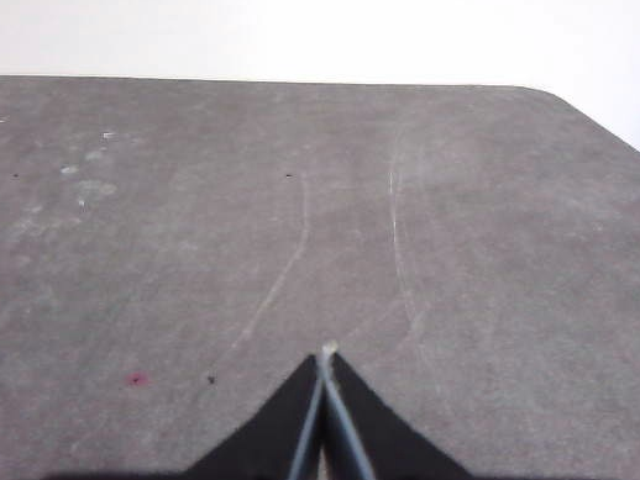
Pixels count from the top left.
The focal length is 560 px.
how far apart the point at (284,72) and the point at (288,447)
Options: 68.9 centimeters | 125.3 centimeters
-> 68.9 centimeters
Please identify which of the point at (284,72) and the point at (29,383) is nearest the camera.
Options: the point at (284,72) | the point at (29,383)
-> the point at (29,383)
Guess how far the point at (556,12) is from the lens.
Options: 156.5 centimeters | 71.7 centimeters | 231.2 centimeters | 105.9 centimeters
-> 71.7 centimeters
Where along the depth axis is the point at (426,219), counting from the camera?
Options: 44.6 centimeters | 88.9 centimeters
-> 44.6 centimeters
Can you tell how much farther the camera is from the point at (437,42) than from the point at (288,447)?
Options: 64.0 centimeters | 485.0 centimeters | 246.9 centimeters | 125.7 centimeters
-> 64.0 centimeters
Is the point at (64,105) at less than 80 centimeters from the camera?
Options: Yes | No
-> Yes
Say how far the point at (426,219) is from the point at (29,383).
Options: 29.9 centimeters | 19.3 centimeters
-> 29.9 centimeters
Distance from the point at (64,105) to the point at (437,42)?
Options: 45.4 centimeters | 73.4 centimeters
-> 45.4 centimeters
